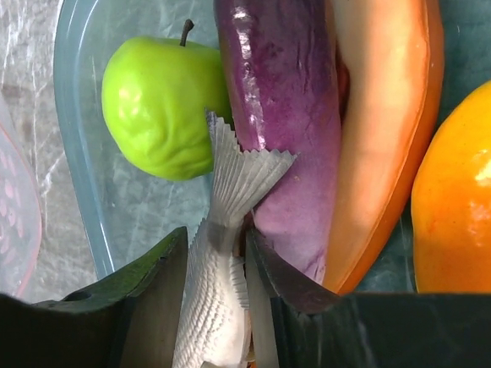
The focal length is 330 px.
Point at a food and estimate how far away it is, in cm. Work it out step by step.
Location: (161, 82)
Opposite edges: (151, 37), (181, 179)
Span in the image = √((181 − 151)² + (179 − 37)²) = 145 px
Real span ≈ 6.9 cm
Depth = focal length × real span ÷ span in the image = 330 × 6.9 ÷ 145 = 15.7 cm
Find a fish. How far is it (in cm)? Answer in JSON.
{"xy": [212, 359], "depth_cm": 17.0}
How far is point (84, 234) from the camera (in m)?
0.369
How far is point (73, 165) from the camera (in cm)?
19.5
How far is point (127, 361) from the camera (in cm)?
6.3
